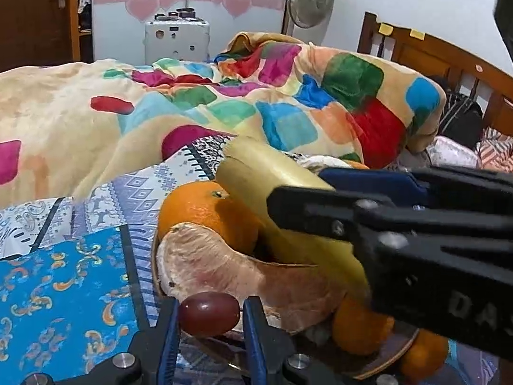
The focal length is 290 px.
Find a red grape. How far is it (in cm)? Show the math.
Location: (206, 314)
Edge pixels: (206, 292), (212, 336)
Size in the image = sqrt((212 - 206)**2 + (336 - 292)**2) = 44 px
Real size ~ 1.8 cm
Distance = focal length * real size / size in the image = 290 * 1.8 / 44 = 11.9 cm
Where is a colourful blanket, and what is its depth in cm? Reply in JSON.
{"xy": [23, 134], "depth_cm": 37.9}
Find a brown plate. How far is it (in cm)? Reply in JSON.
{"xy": [227, 351], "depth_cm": 13.4}
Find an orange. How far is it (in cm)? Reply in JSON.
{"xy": [359, 331], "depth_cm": 12.5}
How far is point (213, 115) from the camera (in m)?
0.487
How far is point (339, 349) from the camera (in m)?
0.139
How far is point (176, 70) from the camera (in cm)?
82.3
